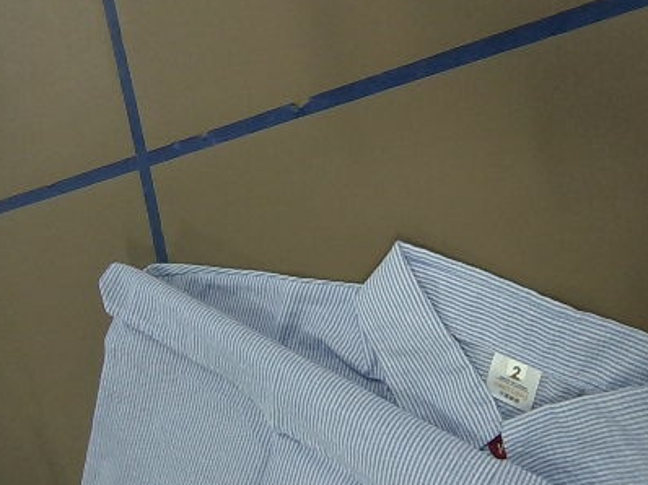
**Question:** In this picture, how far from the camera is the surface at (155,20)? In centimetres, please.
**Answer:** 48.1 cm

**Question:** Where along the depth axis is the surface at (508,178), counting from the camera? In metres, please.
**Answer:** 0.374 m

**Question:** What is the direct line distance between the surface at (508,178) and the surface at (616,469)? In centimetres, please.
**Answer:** 14.6 cm

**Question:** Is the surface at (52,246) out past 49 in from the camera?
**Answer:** nope

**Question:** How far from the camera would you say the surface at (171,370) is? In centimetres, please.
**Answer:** 48.6 cm

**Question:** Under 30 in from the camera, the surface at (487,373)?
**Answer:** yep

